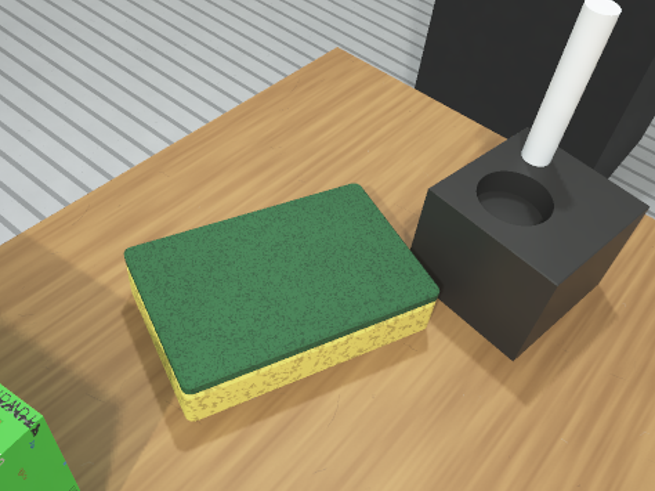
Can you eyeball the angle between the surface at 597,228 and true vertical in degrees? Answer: 90°
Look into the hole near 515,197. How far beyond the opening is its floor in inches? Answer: 0.5 in
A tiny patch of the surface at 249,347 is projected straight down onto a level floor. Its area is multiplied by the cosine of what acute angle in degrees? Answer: 0°
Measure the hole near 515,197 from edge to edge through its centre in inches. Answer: 1.3 in
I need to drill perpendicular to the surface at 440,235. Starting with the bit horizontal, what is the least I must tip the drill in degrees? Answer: 0°
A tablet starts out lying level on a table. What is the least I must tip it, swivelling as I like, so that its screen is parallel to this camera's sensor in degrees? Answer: 43°
